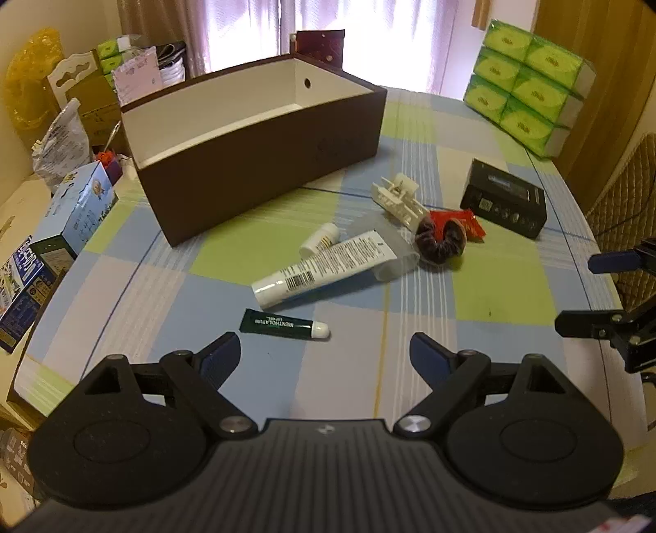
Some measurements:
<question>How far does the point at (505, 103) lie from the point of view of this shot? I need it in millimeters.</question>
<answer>Roughly 531 millimetres from the viewpoint.</answer>
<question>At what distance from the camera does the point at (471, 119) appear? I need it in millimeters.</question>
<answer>The camera is 590 millimetres from the point at (471, 119).</answer>
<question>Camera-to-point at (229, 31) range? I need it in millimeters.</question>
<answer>1197 millimetres from the camera.</answer>
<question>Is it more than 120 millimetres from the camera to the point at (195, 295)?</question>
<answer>yep</answer>
